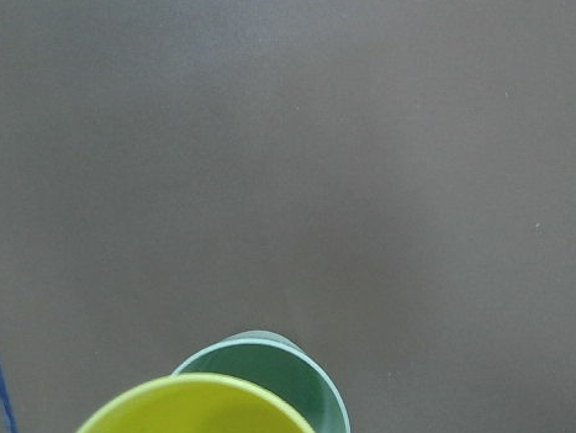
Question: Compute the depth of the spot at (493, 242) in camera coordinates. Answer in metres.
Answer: 0.308

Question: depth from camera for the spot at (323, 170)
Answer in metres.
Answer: 0.309

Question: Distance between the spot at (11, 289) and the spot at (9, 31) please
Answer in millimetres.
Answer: 140

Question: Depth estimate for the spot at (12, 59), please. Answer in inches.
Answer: 12.2

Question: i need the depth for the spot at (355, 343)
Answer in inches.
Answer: 12.0

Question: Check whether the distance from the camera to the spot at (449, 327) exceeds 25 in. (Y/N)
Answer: N.

